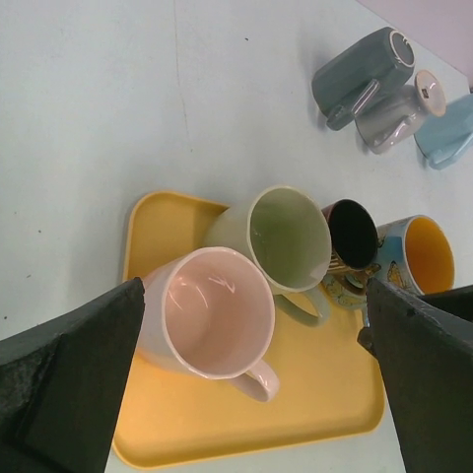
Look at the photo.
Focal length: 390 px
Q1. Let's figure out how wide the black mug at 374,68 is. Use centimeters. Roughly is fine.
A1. The black mug at 374,68: about 7 centimeters.

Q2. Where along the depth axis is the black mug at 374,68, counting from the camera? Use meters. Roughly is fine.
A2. Looks like 0.44 meters.

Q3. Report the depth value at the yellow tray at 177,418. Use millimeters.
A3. It's about 309 millimeters away.

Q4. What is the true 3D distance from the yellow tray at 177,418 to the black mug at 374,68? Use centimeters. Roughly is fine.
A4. Estimated: 42 centimeters.

